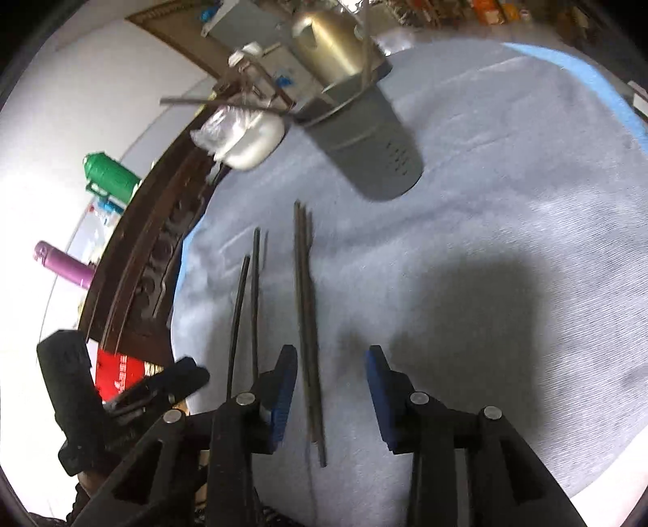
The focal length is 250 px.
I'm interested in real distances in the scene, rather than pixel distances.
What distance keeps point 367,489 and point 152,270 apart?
613 mm

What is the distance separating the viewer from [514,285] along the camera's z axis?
0.398ft

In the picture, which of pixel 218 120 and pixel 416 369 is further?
pixel 218 120

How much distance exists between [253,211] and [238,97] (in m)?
0.28

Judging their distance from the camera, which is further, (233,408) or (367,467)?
(367,467)

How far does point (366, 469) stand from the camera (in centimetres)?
13.0

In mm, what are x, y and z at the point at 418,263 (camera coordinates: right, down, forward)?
(65, -16, 169)

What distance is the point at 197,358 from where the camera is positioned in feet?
1.02

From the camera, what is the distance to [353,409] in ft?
0.51

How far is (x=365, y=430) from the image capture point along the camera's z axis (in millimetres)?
143

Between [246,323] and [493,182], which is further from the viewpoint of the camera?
[246,323]

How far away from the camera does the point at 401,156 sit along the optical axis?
0.580 ft

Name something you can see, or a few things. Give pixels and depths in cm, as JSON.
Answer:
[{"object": "grey cloth", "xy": [506, 228], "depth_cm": 13.4}]

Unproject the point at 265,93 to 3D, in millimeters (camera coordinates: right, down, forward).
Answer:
(-409, -1259, 1224)

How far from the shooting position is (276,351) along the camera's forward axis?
0.720ft

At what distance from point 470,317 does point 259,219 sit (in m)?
0.31

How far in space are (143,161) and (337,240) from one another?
1808 millimetres

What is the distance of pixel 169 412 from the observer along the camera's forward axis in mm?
68
